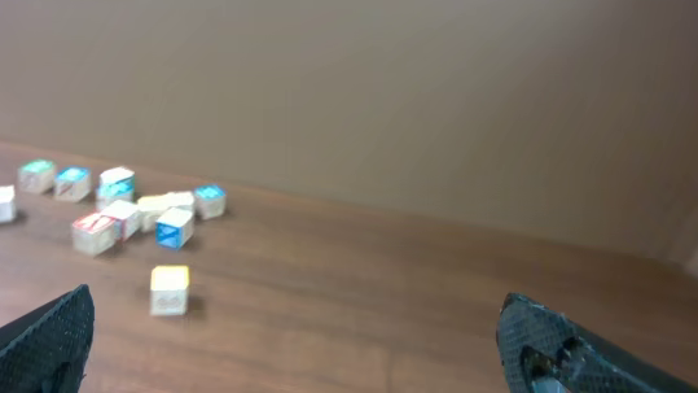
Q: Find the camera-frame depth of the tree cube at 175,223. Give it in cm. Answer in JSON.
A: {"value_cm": 46.5}
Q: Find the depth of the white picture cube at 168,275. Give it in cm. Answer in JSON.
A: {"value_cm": 37.8}
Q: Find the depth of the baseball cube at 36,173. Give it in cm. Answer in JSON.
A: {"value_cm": 53.1}
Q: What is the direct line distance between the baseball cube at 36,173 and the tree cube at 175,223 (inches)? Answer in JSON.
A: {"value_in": 8.4}
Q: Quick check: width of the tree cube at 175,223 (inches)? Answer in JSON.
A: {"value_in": 1.5}
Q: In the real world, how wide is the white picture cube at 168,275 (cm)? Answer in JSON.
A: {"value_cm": 3.1}
